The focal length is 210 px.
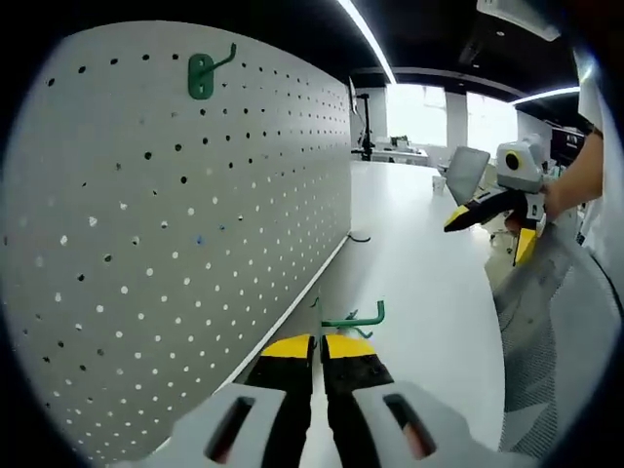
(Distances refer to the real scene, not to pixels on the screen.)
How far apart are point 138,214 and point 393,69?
5.489 metres

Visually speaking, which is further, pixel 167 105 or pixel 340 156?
pixel 340 156

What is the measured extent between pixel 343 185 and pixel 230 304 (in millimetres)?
341

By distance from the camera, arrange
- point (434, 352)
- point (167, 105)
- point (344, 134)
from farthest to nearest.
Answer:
point (344, 134) → point (434, 352) → point (167, 105)

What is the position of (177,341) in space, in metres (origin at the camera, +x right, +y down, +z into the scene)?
(-0.121, 0.091, 0.137)

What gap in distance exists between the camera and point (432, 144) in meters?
4.331

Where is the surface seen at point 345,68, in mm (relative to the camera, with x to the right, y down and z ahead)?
(718, -3925, 3526)

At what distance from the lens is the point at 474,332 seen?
223 millimetres

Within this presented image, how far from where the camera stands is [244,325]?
0.718ft

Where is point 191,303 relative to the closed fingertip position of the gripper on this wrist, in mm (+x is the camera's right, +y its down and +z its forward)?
(-105, 6, 27)

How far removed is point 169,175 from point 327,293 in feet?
0.979

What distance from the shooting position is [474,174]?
81.4 centimetres

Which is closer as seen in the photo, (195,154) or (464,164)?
(195,154)

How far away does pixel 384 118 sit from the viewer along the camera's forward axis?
4526 mm

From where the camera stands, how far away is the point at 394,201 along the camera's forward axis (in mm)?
761

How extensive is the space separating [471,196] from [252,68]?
1.088 metres

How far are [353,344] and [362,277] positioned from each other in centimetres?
30.1

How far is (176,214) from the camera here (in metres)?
0.129

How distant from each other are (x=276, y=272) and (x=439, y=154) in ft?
18.794

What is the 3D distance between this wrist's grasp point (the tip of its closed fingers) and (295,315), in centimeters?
19.8

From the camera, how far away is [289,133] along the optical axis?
23.2 cm

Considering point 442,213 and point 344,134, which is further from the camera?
point 442,213

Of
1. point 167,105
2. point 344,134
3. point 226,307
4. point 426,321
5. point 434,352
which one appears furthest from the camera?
point 344,134

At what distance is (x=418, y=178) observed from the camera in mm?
1146

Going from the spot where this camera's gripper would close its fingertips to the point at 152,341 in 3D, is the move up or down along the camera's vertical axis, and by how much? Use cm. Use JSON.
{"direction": "down", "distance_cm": 3.3}

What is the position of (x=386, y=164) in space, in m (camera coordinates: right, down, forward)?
(0.639, -0.661, 1.672)

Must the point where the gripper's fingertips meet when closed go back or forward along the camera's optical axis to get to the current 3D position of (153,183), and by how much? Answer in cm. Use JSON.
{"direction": "back", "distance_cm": 1.8}
